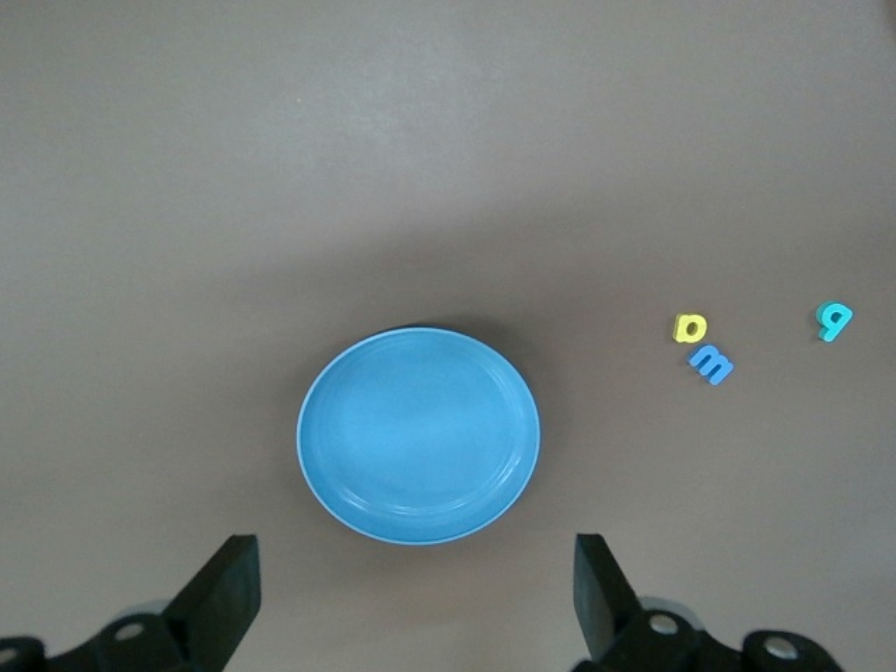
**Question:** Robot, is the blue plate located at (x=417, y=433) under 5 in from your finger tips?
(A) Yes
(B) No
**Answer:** B

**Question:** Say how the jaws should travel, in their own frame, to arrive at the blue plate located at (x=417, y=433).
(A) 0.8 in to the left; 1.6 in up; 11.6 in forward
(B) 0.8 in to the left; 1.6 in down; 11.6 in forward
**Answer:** B

